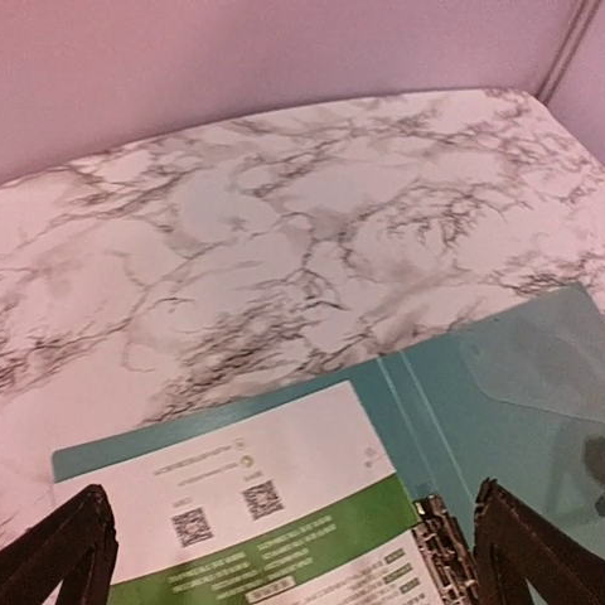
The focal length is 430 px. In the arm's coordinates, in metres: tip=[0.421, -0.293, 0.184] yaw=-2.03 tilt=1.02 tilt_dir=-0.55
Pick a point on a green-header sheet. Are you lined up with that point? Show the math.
Green-header sheet: at (259, 504)
Where the gripper would land if lowered vertically: (257, 534)
Gap right in the image ≈ 0.000 m
Gap up in the image ≈ 0.018 m
Image right, in the arm's axes = (cos(yaw), sin(yaw)) = (cos(-2.03), sin(-2.03)) = (-0.443, -0.896)
Image up, in the arm's axes = (-sin(yaw), cos(yaw)) = (0.896, -0.443)
Move = gap right × image right + gap up × image up = 0.000 × (-0.443, -0.896) + 0.018 × (0.896, -0.443) = (0.016, -0.008) m
Target = tip + move = (0.421, -0.293) + (0.016, -0.008) = (0.437, -0.301) m
Distance to move = √(0.016² + (-0.008)²) = 0.018 m
Lined up (within 0.02 m)? 0.018 < 0.02, so yes
